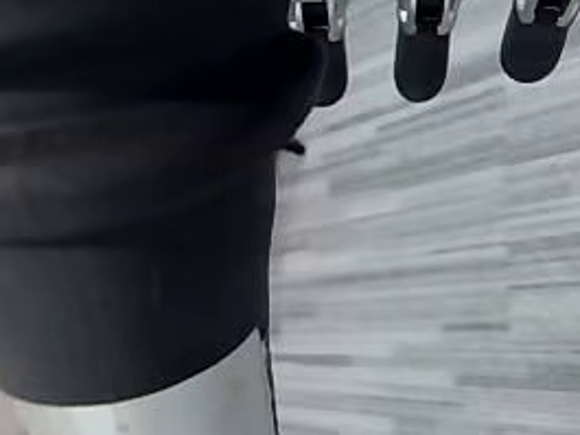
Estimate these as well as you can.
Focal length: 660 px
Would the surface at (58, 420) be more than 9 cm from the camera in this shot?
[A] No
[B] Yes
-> A
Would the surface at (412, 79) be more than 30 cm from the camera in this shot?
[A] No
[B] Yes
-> A
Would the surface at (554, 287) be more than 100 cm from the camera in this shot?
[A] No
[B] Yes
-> A
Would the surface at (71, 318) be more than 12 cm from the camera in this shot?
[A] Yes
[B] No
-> B
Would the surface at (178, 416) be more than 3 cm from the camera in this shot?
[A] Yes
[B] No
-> A
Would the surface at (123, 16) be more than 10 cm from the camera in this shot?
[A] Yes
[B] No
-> B
